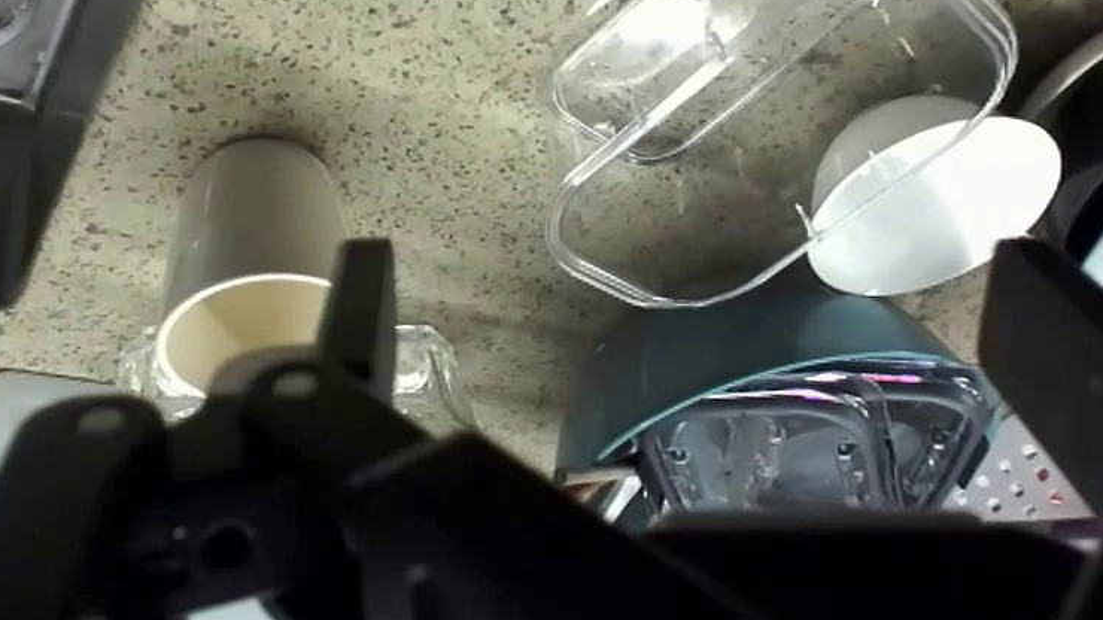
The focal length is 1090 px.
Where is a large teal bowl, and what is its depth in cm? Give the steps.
Location: (664, 349)
Edges: (570, 398), (895, 304)
Apparent size = sqrt((895 - 570)^2 + (398 - 304)^2) = 338 px
Real size: about 18.3 cm
Depth = focal length * real size / apparent size = 1090 * 18.3 / 338 = 59.0 cm
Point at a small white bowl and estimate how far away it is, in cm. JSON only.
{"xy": [933, 209], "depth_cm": 51.7}
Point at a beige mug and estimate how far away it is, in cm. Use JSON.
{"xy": [254, 245], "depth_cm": 43.4}
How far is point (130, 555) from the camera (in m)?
0.099
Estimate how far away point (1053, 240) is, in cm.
54.5
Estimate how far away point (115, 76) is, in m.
0.456
